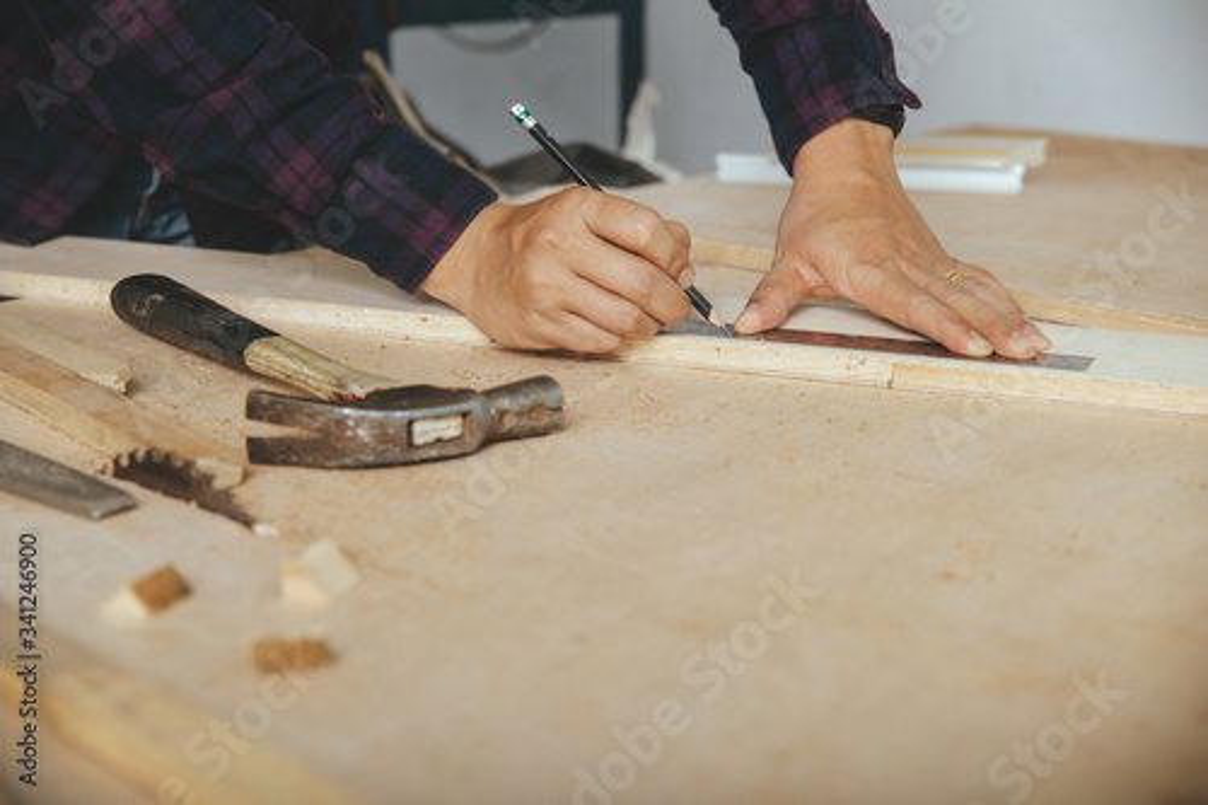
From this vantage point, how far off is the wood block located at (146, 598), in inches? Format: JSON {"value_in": 25.2}
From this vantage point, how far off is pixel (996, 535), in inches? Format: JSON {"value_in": 27.3}
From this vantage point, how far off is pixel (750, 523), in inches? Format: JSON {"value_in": 27.7}
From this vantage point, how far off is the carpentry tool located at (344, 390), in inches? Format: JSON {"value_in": 31.1}
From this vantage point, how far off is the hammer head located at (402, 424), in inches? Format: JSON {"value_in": 29.2}
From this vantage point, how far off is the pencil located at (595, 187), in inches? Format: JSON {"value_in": 37.0}
